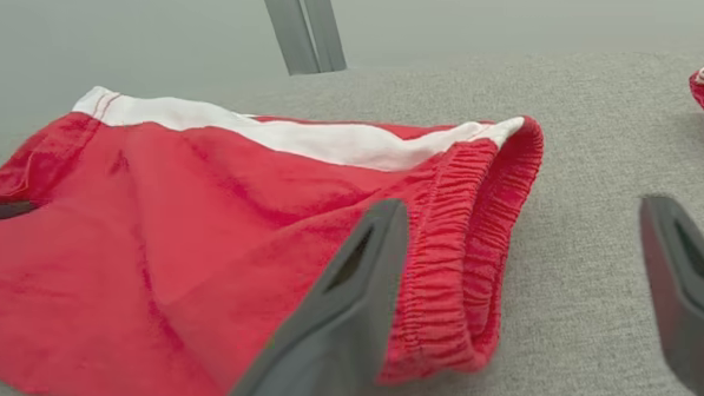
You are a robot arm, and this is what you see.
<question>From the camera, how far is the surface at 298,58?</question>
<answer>Around 77.1 cm</answer>
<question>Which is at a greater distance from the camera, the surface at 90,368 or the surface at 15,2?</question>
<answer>The surface at 15,2</answer>
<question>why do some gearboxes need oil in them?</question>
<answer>Oil reduces friction and wear between the gear teeth and helps carry heat away.</answer>
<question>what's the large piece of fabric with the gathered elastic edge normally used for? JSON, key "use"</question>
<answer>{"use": "being worn as clothing"}</answer>
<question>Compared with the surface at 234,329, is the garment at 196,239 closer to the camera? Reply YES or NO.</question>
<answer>NO</answer>
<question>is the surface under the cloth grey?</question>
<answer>Yes, the surface is grey.</answer>
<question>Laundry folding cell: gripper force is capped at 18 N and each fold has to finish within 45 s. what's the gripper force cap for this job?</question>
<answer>The gripper force is capped at 18 N.</answer>
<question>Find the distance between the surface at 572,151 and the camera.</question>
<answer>Around 29.3 cm</answer>
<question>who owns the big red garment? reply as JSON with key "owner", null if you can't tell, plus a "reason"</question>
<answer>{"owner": null, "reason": "can't tell ownership from the photo"}</answer>
